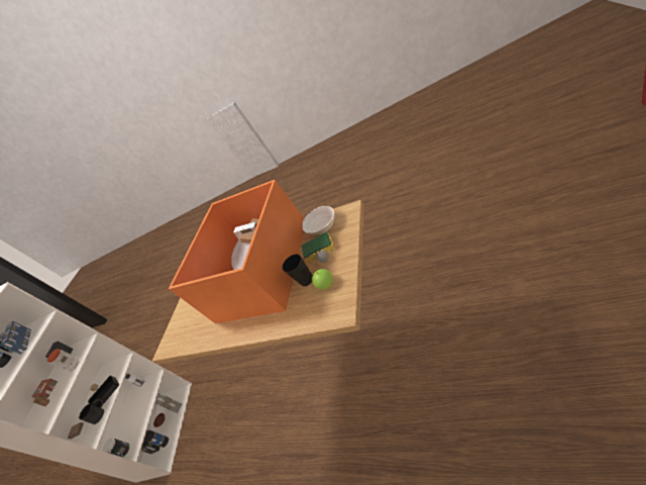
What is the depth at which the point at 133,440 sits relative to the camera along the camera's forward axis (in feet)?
6.42

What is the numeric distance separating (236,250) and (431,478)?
1190 millimetres

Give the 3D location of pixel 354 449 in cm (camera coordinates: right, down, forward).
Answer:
(14.6, 94.9, 160.5)

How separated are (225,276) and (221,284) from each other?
0.05 m

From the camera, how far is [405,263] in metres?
2.17

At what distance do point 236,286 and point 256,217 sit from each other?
1.341 ft

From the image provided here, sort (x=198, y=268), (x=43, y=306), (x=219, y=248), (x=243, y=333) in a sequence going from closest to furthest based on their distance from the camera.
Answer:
(x=243, y=333)
(x=198, y=268)
(x=219, y=248)
(x=43, y=306)

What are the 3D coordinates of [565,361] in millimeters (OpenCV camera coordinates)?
(995, 486, 1432)

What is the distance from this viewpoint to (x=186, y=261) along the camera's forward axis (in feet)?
3.82

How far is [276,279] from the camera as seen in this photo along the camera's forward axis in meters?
1.09

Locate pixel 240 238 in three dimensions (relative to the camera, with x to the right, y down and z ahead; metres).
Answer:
(-0.291, -0.013, 1.236)

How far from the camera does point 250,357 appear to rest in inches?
89.91

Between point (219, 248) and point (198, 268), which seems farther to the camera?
point (219, 248)

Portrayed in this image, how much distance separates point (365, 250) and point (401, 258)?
287 millimetres

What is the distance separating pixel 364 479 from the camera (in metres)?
1.50

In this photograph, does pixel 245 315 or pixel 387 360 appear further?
pixel 387 360

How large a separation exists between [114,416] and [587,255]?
2748mm

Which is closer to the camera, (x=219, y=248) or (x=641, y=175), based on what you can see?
(x=219, y=248)

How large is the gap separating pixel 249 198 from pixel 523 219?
1550 mm

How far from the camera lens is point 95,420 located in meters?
1.81

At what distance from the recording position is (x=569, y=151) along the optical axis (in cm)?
211.9

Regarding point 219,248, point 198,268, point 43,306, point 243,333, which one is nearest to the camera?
point 243,333

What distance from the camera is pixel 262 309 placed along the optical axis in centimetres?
110.7
